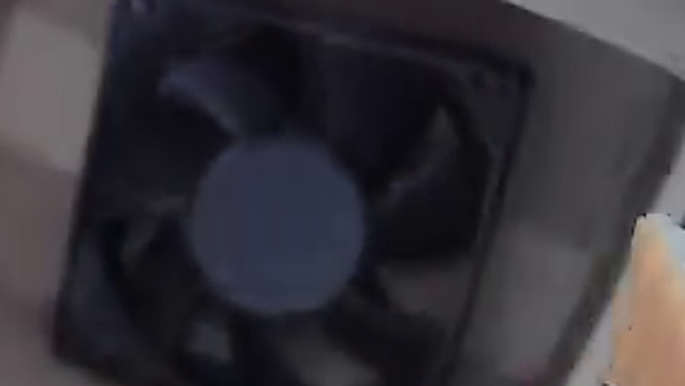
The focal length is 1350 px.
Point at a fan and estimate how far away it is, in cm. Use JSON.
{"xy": [285, 163], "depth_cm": 28.6}
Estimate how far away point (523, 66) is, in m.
0.288
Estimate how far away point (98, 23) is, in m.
0.336
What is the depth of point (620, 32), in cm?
20.6
